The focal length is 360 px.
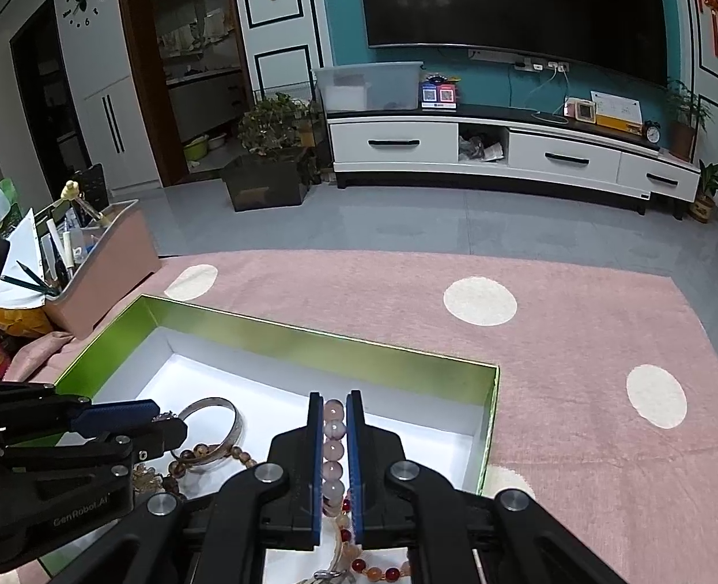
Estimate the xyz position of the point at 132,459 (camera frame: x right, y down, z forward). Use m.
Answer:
(-0.098, 0.072, 0.118)

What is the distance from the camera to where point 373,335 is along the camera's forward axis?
30.5 cm

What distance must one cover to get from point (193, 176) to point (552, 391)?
2.752 meters

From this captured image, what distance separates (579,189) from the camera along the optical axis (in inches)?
57.93

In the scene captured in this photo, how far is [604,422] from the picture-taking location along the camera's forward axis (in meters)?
0.204

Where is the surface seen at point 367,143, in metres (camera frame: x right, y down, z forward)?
(0.046, -0.697, 1.571)

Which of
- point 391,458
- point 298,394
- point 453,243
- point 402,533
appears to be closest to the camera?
point 402,533

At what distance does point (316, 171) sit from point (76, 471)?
6.048 feet

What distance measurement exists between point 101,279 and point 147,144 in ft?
7.854

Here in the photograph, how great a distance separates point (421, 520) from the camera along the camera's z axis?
0.057 m

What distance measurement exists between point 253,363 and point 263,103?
177.9cm

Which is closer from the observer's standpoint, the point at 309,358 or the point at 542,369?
the point at 309,358

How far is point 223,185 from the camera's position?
207.3cm

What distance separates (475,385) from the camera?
0.602 ft

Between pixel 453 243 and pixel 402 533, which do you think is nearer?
pixel 402 533

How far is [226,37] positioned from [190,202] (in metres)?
2.476

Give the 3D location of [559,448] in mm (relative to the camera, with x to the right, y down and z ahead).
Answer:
(139, 103, 197)

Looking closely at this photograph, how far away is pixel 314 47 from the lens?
155.6cm

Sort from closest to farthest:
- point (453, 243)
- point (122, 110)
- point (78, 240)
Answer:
point (78, 240) < point (453, 243) < point (122, 110)

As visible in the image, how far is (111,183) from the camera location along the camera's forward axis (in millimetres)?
2365

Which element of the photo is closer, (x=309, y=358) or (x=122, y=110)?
(x=309, y=358)

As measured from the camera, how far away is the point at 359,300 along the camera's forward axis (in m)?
0.342

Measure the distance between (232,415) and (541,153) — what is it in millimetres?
1669
